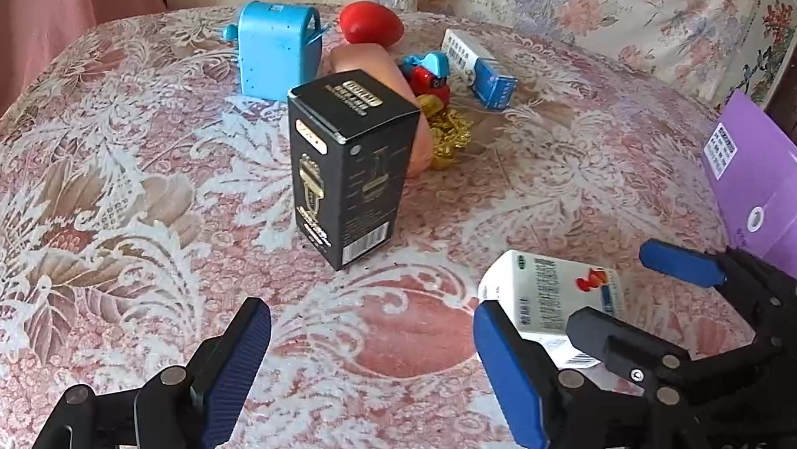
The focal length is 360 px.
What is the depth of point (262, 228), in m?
0.193
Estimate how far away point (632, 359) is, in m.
0.096
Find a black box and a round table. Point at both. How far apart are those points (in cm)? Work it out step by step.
Black box: pixel (350, 167), depth ≈ 12.9 cm
Round table: pixel (81, 185), depth ≈ 19.1 cm
Offset across the image ≈ 19.1 cm
Depth offset = 19.1 - 12.9 = 6.2 cm
Straight-line distance = √(offset across the image² + depth offset²) = √(19.1² + 6.2²) = 20.1 cm
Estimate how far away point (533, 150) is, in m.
0.275
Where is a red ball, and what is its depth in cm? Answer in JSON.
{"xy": [369, 22], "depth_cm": 32.2}
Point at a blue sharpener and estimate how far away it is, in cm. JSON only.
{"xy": [275, 49], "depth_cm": 23.6}
